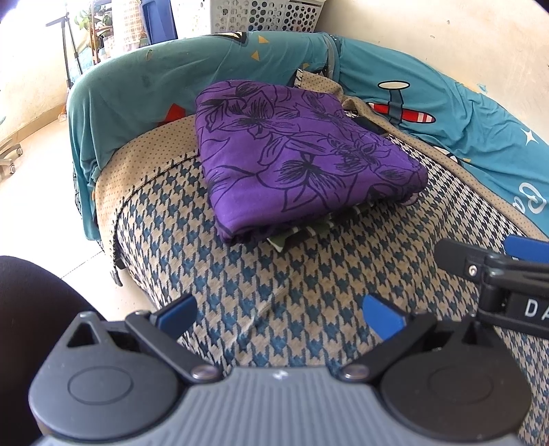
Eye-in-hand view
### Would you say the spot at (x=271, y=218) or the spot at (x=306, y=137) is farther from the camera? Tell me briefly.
It's the spot at (x=306, y=137).

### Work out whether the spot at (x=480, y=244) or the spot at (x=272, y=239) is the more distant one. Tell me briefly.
It would be the spot at (x=480, y=244).

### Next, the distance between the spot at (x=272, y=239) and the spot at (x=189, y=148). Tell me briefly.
Just about 20.3 cm.

